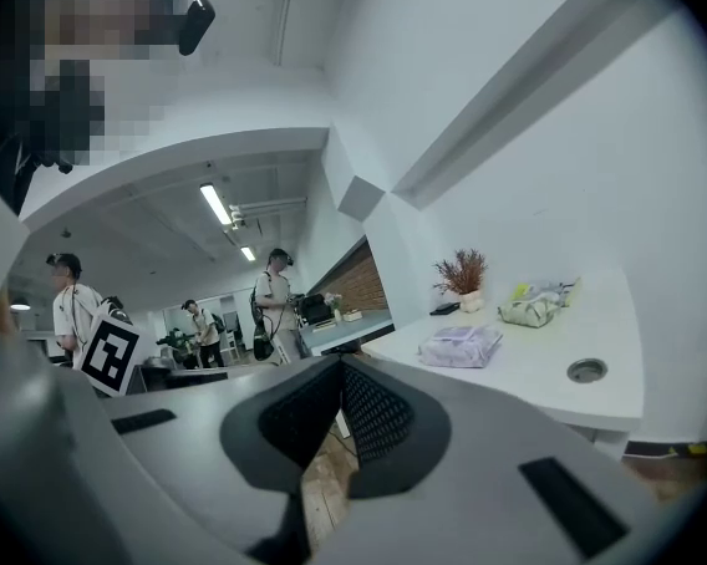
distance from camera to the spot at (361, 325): 1437mm
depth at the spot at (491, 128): 522mm
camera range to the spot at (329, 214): 2220mm
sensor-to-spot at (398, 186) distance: 972mm
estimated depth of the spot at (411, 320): 1117mm
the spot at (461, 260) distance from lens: 704mm
